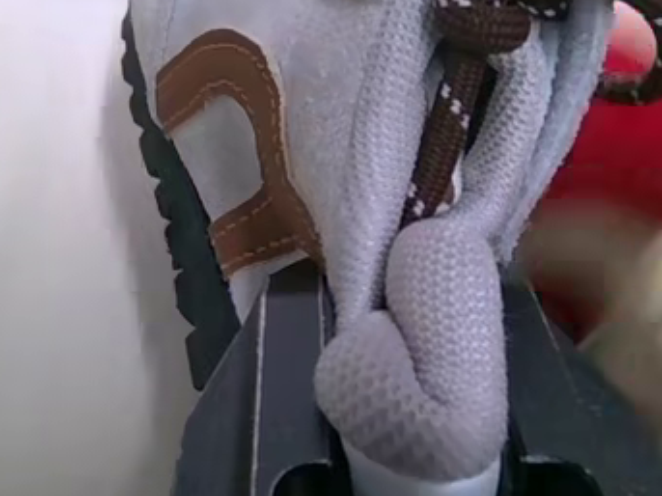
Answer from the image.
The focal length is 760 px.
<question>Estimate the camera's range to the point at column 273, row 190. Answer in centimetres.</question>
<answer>9.3 centimetres.</answer>
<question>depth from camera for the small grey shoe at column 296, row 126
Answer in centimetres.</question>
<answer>8.6 centimetres.</answer>
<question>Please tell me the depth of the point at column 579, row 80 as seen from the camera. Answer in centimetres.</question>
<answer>8.0 centimetres.</answer>
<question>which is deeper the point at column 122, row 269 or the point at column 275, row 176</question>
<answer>The point at column 122, row 269.</answer>
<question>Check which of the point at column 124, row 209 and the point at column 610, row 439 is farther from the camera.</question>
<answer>The point at column 124, row 209.</answer>
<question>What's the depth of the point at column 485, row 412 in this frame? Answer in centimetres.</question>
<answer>5.9 centimetres.</answer>
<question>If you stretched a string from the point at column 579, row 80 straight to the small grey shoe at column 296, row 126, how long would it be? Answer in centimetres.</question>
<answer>3.1 centimetres.</answer>
